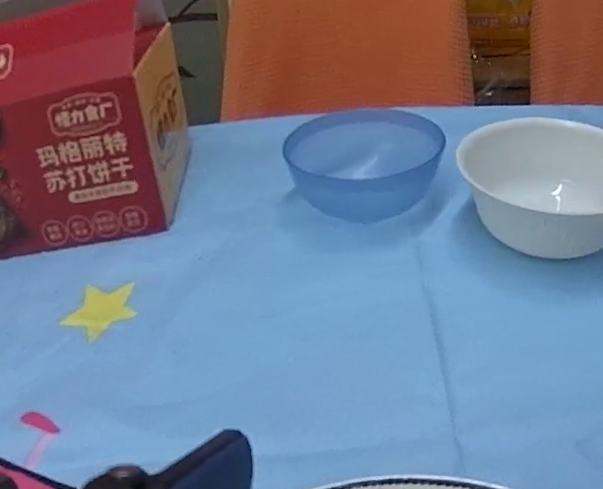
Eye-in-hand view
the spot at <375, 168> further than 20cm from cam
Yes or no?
yes

